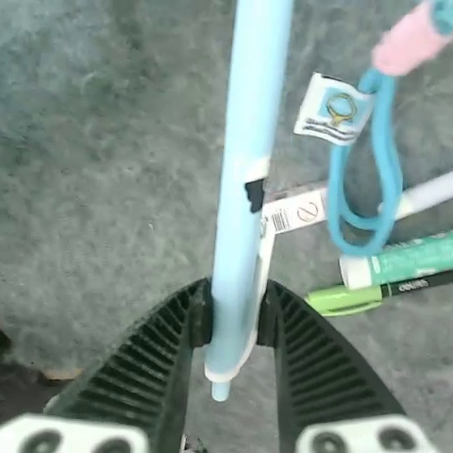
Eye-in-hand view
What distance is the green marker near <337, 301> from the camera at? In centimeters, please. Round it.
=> 23 cm
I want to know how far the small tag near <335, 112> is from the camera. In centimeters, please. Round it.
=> 20 cm
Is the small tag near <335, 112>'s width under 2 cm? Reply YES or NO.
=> NO
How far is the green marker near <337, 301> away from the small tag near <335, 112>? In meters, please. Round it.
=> 0.10 m
